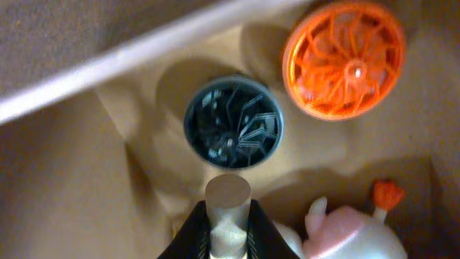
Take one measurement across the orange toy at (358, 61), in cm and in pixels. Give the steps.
Real size ≈ 5.0 cm
Opposite edges: (283, 61), (403, 61)
Apparent size = 403 − 283 = 120 px
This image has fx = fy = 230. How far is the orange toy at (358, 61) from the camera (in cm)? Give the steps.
Distance from the camera = focal length × real size ÷ apparent size = 230 × 5.0 ÷ 120 = 9.6 cm
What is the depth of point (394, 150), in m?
0.141
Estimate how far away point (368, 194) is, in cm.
15.5
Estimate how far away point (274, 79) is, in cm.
13.0
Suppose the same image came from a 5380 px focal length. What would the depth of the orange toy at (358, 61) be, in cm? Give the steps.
Distance from the camera = focal length × real size ÷ apparent size = 5380 × 5.0 ÷ 120 = 224.2 cm
